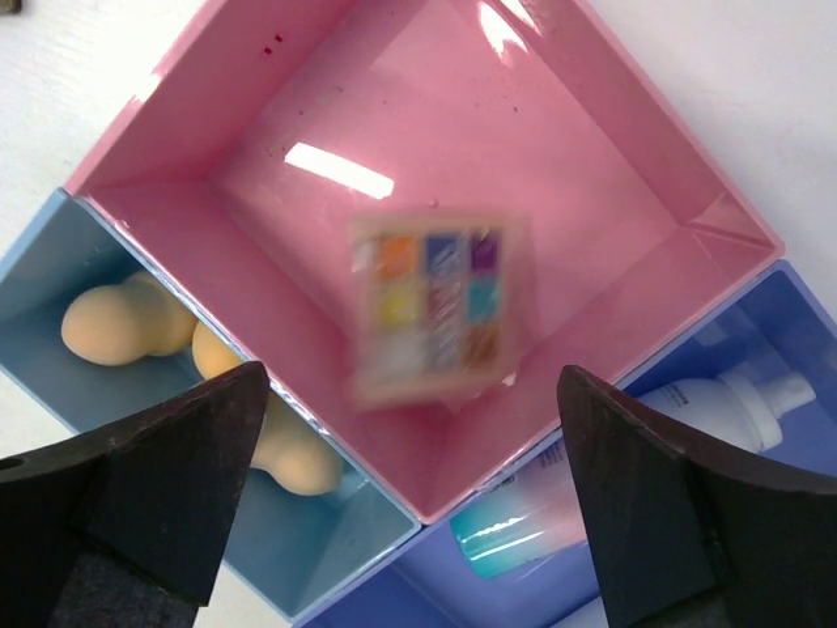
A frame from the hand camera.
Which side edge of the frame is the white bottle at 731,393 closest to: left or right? Right
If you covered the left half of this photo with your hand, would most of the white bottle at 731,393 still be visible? Yes
